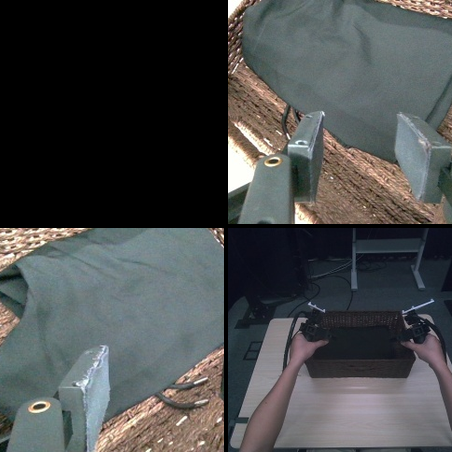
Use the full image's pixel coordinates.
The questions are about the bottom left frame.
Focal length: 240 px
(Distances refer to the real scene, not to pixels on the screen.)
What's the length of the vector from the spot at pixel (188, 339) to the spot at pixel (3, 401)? 0.167 meters
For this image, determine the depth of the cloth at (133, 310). 0.221 meters
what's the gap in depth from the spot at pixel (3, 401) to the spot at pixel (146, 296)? 0.064 meters
